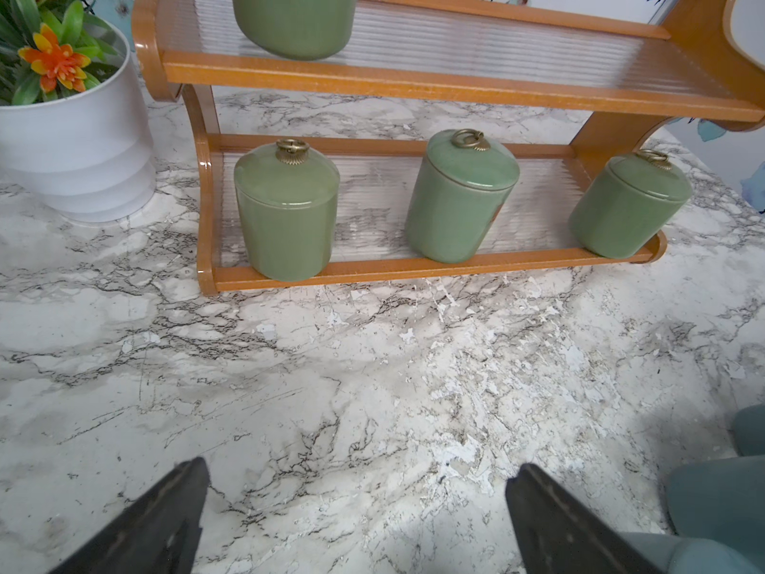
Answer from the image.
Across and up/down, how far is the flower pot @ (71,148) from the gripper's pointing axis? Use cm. left 20.1 cm, then up 7.1 cm
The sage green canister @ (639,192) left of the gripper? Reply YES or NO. NO
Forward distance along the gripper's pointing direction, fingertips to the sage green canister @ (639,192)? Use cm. 23.3 cm
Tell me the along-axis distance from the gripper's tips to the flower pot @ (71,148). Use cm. 18.4 cm
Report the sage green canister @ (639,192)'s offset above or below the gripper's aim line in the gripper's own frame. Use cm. up 3.3 cm
